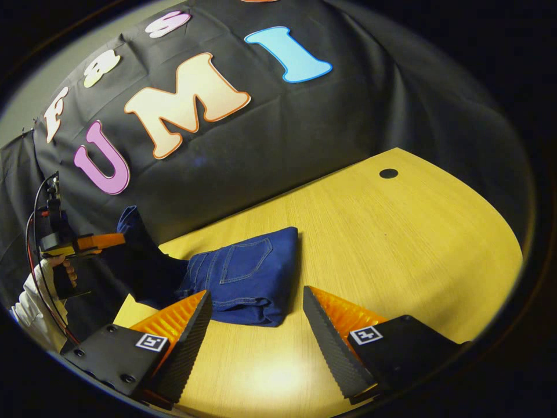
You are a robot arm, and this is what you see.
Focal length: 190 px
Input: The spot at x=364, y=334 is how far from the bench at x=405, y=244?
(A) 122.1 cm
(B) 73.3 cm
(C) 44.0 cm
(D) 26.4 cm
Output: D
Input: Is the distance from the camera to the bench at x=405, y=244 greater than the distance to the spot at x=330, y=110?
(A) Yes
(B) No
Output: B
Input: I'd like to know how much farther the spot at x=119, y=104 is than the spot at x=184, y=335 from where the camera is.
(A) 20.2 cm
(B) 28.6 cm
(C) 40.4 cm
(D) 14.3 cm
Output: B
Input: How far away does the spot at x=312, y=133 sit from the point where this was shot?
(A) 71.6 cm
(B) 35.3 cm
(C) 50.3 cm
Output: C
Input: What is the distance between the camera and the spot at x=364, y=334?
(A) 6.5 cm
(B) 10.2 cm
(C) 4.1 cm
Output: A
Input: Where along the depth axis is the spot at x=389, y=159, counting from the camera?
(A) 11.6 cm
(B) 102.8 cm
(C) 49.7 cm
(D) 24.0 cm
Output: C
